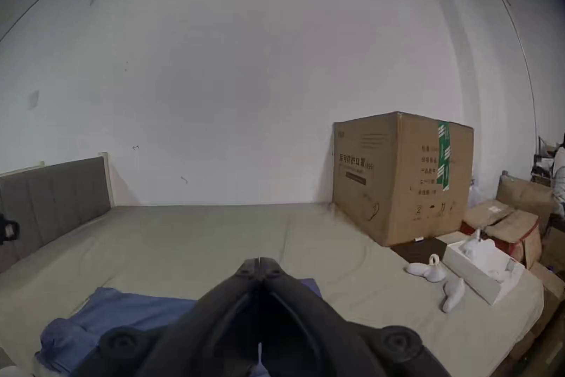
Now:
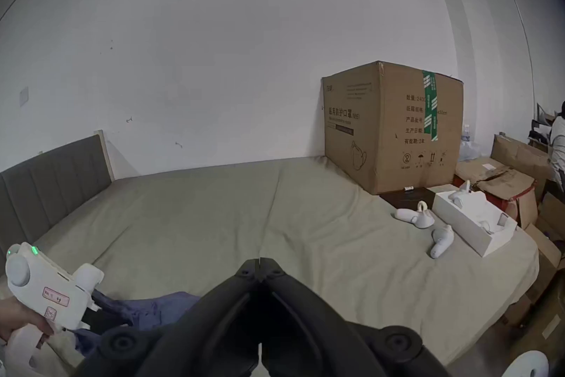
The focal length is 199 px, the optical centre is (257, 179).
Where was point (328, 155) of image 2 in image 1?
[336, 203]
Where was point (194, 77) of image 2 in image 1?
[206, 112]
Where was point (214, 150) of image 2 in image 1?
[220, 189]
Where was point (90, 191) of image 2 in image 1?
[88, 213]
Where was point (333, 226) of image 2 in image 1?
[346, 283]
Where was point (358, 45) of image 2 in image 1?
[371, 90]
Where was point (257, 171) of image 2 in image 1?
[264, 216]
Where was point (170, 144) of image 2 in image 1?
[176, 177]
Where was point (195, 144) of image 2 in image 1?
[201, 181]
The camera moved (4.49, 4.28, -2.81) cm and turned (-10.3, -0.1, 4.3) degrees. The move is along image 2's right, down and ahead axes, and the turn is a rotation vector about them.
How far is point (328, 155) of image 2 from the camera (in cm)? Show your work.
Same point in image 1: (336, 203)
Lens distortion: small
Without the rotation = (336, 203) rotated by (10.3, 0.1, -4.3) degrees = (336, 161)
Shift in x = 336 - 328 = 8 px, too small to triangulate
Depth: about 118.8 cm
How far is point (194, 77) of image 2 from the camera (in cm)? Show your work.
Same point in image 1: (206, 112)
Lens distortion: too large to triangulate
Depth: about 106.1 cm
